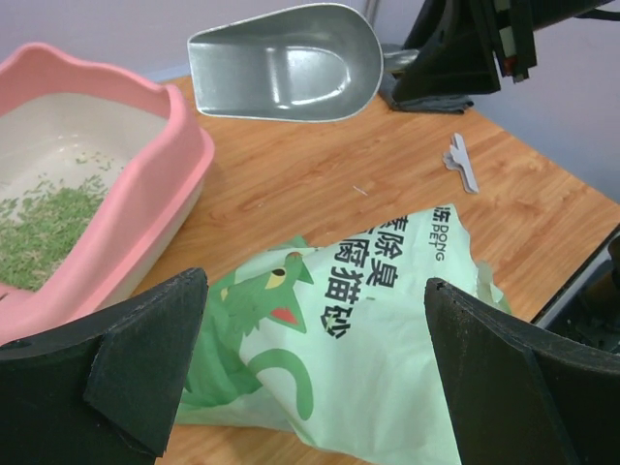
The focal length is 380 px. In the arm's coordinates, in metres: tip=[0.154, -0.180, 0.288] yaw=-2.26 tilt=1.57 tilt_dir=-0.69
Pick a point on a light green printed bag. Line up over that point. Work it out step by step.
Light green printed bag: pixel (315, 349)
Spot straight below the gripper: (287, 401)
Error right in the picture ~ 0.018 m
Error up in the picture ~ 0.035 m
Picture right, in the arm's axes = (cos(yaw), sin(yaw)) = (cos(-2.26), sin(-2.26)) = (-0.636, -0.772)
Picture up, in the arm's axes = (-sin(yaw), cos(yaw)) = (0.772, -0.636)
Move = error right * picture right + error up * picture up = 0.018 * (-0.636, -0.772) + 0.035 * (0.772, -0.636) = (0.016, -0.036) m
Goal = tip + move = (0.154, -0.180) + (0.016, -0.036) = (0.170, -0.216) m
Length of the move = sqrt(0.016**2 + (-0.036)**2) = 0.039 m
Lined up before the move (within 0.02 m)? 0.039 >= 0.02, so no
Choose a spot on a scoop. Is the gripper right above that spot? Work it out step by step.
Scoop: pixel (308, 63)
Spot straight below the gripper: (287, 401)
Error right in the picture ~ -0.009 m, ignoring height (the point only appears right of the landing spot because of the viewpoint)
Error up in the picture ~ 0.212 m
Picture right, in the arm's axes = (cos(yaw), sin(yaw)) = (cos(-2.26), sin(-2.26)) = (-0.636, -0.772)
Picture up, in the arm's axes = (-sin(yaw), cos(yaw)) = (0.772, -0.636)
Move = error right * picture right + error up * picture up = -0.009 * (-0.636, -0.772) + 0.212 * (0.772, -0.636) = (0.169, -0.128) m
Goal = tip + move = (0.154, -0.180) + (0.169, -0.128) = (0.323, -0.308) m
Length of the move = sqrt(0.169**2 + (-0.128)**2) = 0.212 m
Lined up (within 0.02 m)? 0.212 >= 0.02, so no
